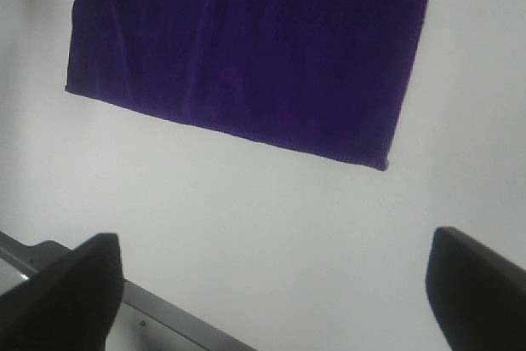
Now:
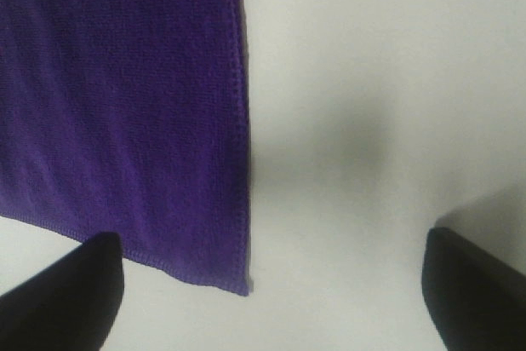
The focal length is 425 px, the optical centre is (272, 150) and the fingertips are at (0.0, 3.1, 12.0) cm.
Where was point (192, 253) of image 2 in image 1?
[353, 142]
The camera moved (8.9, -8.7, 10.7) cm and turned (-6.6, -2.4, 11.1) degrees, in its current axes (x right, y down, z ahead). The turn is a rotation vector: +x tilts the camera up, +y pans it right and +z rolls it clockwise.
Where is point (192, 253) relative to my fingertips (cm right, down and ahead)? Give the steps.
Match in image 1: (353, 142)
Lens distortion: small
Corrected for the turn = (353, 142) rotated by (6.6, 2.4, -11.1) degrees = (365, 75)
Parallax in y = 75 - 253 = -178 px
Pixels from centre = 75 - 150 = -75 px
Depth = (focal length × move down - pixels from centre × move ahead) / parallax = (425 × (-8.7) - (-75) × 10.7) / (-178) = (-3697.5 - (-802.5)) / (-178) = -2895 / (-178) = 16.3 cm
Right of the camera = (x - centre x) × depth / focal length = (192 - 272) × 16.3 / 425 = -3.1 cm
Down from the camera = (y - centre y) × depth / focal length = (253 - 150) × 16.3 / 425 = 4.0 cm
From the fingertips = (right, down, depth) - fingertips = (-3.1, 4.0, 16.3) - (0.0, 3.1, 12.0) = (-3.1, 0.9, 4.3) cm
Would closing now pinch that exact spot? no
